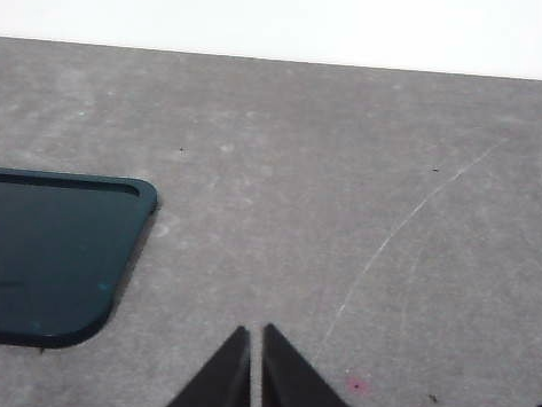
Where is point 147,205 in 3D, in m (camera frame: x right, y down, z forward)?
(-0.088, 0.002, 0.366)

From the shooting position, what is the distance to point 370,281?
1.062 ft

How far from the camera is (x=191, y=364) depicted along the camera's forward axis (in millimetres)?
257

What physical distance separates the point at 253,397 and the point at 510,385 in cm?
13.0

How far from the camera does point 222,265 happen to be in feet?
1.07

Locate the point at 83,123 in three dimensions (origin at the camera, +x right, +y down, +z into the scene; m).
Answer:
(-0.178, -0.076, 0.488)

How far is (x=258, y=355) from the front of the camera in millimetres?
265

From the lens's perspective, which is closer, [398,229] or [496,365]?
[496,365]

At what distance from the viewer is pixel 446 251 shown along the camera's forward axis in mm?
358

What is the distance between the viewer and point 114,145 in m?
0.45

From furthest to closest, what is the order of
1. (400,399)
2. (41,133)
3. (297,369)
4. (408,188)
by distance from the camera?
(41,133)
(408,188)
(400,399)
(297,369)

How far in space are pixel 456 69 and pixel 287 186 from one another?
400 mm

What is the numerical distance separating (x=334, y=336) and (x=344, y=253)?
0.254 ft

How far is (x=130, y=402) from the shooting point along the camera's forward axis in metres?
0.23

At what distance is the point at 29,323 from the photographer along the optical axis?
263 millimetres

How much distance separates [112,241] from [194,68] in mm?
373

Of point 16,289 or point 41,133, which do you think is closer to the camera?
point 16,289

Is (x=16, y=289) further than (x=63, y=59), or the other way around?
(x=63, y=59)

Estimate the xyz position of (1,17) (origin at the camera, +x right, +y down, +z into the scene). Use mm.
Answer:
(-358, -247, 685)

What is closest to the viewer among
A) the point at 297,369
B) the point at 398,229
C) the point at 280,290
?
the point at 297,369

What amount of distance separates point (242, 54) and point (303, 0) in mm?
103

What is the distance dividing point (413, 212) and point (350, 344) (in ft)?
0.51

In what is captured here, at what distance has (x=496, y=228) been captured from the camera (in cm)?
38.8
